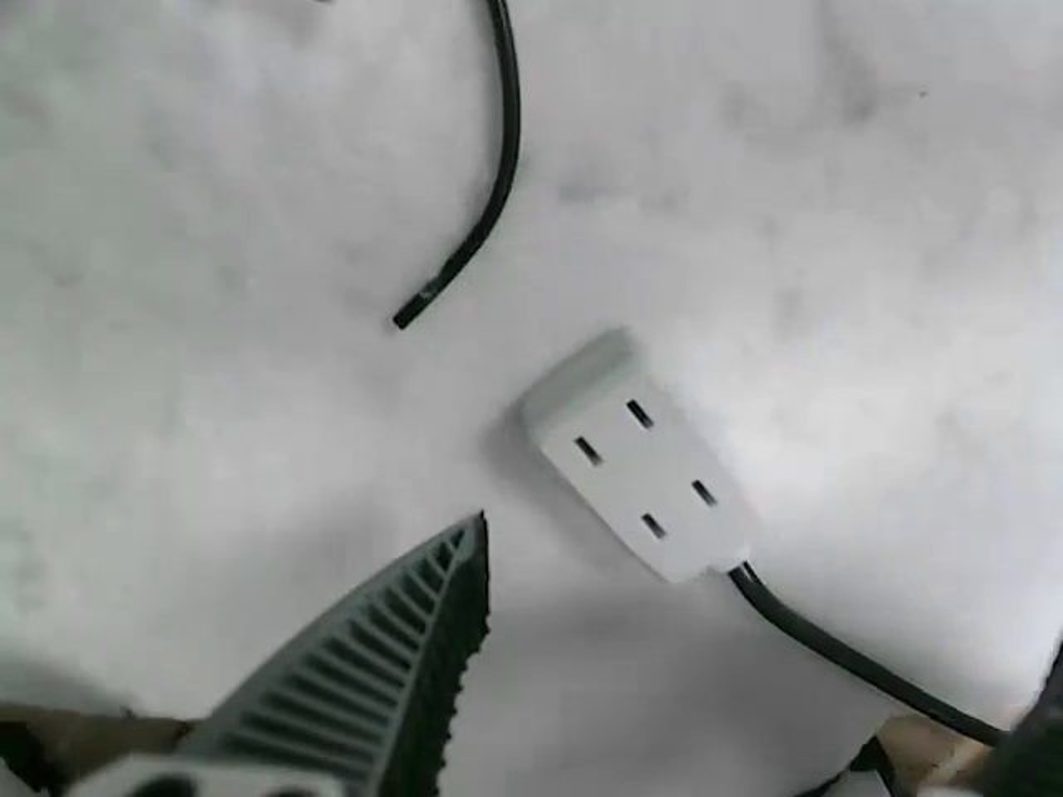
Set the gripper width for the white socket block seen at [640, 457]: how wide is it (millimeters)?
28 mm
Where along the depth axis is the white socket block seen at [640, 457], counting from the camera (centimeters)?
16.2 cm
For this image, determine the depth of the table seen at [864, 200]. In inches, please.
5.6 in
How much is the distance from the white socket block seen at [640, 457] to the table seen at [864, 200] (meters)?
0.066 m
